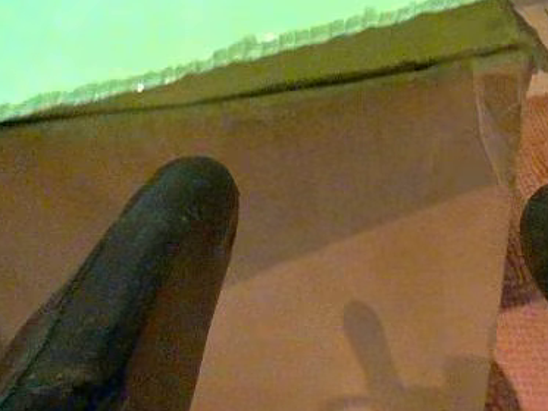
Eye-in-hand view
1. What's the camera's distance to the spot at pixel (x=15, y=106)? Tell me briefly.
In this image, the depth of the spot at pixel (x=15, y=106) is roughly 113 mm.
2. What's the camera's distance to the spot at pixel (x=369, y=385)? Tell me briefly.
In this image, the depth of the spot at pixel (x=369, y=385) is roughly 340 mm.
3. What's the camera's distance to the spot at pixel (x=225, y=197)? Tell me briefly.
In this image, the depth of the spot at pixel (x=225, y=197) is roughly 106 mm.
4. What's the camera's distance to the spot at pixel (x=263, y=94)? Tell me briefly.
In this image, the depth of the spot at pixel (x=263, y=94) is roughly 179 mm.
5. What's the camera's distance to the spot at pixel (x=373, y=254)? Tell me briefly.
In this image, the depth of the spot at pixel (x=373, y=254) is roughly 236 mm.
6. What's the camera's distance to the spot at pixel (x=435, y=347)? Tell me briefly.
In this image, the depth of the spot at pixel (x=435, y=347) is roughly 304 mm.
